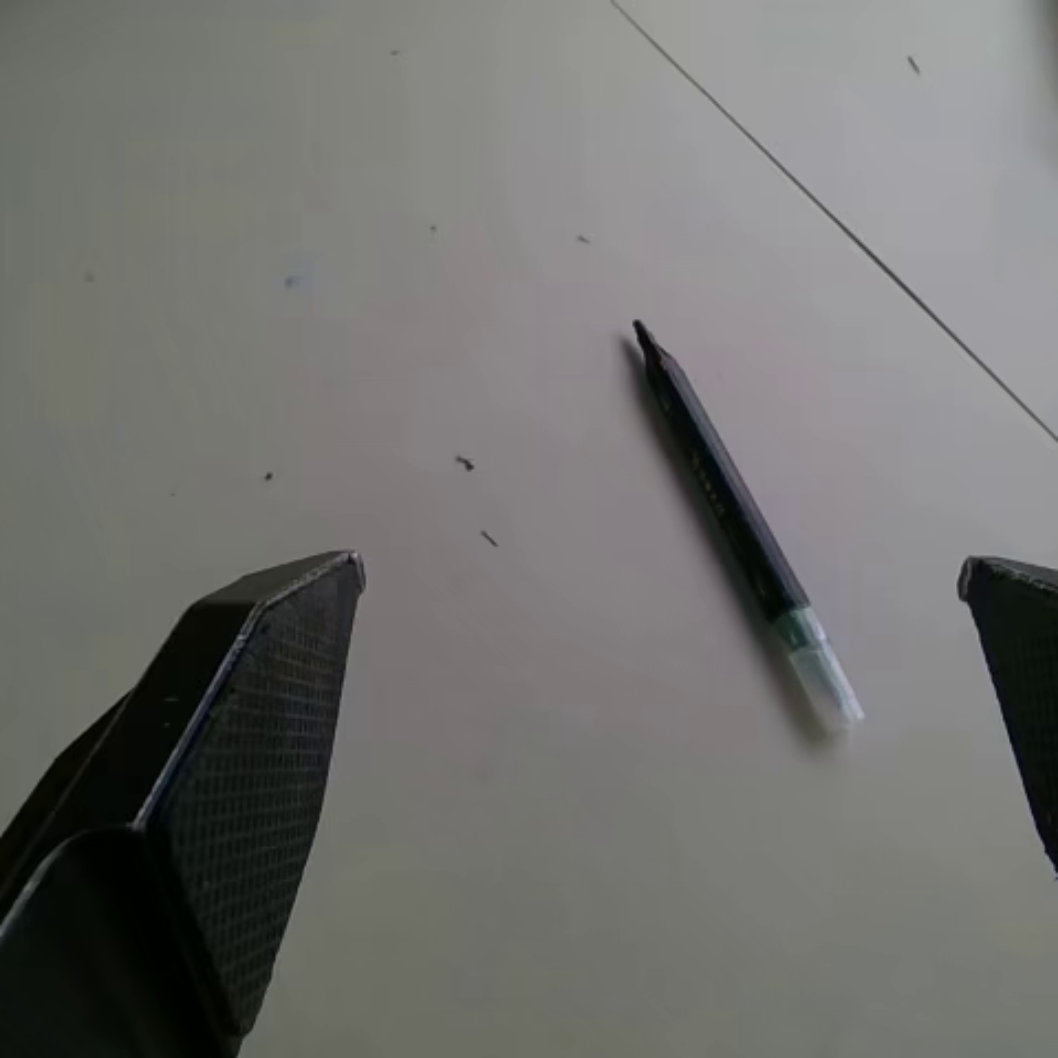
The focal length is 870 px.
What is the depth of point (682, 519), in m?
0.241
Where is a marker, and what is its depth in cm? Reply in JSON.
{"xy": [781, 596], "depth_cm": 22.8}
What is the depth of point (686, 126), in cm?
34.3
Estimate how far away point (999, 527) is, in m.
0.269
